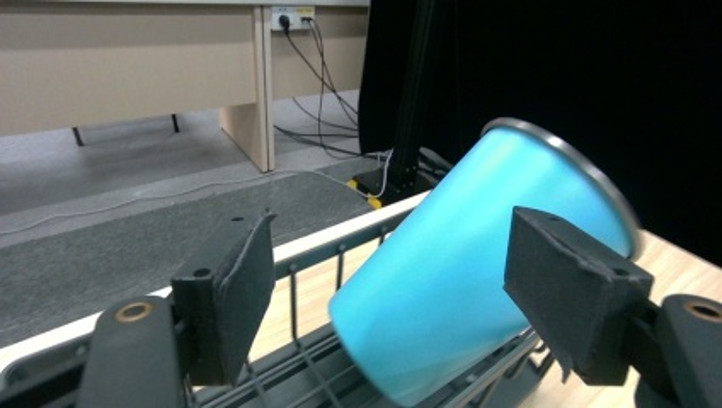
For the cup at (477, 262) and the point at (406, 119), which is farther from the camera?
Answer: point at (406, 119)
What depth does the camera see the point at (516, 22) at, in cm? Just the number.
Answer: 100.0
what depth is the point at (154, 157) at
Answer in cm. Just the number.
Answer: 163.8
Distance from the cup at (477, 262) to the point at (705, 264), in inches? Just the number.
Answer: 14.5
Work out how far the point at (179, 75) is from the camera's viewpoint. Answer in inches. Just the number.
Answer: 48.6
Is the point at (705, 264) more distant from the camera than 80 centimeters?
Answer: No
